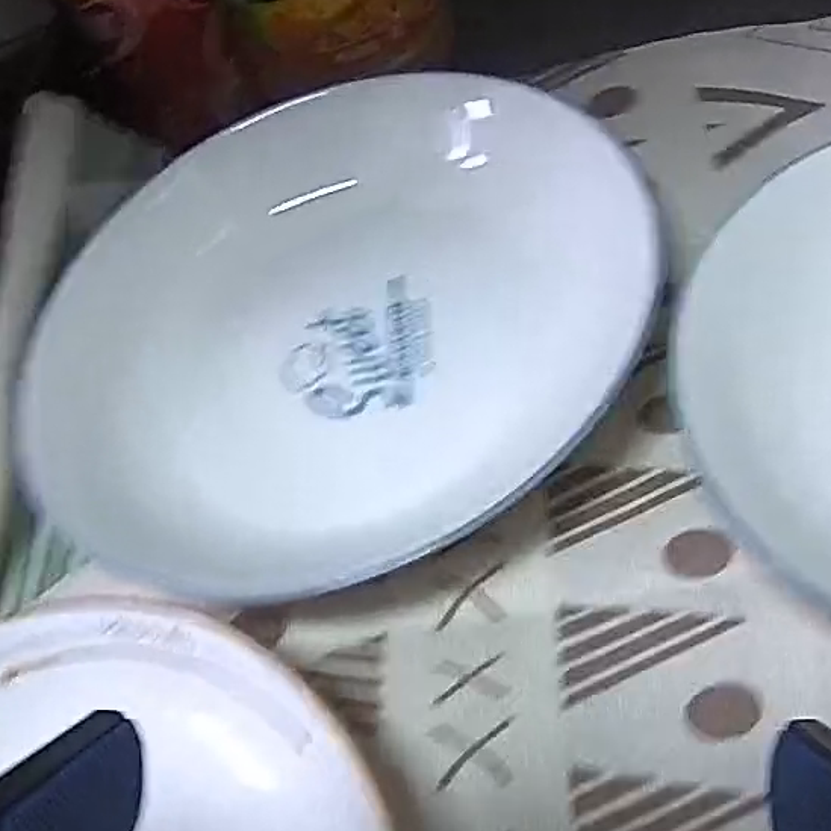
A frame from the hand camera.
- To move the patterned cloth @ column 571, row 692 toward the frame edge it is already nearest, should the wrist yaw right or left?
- left
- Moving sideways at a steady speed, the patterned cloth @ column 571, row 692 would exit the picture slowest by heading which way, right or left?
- left
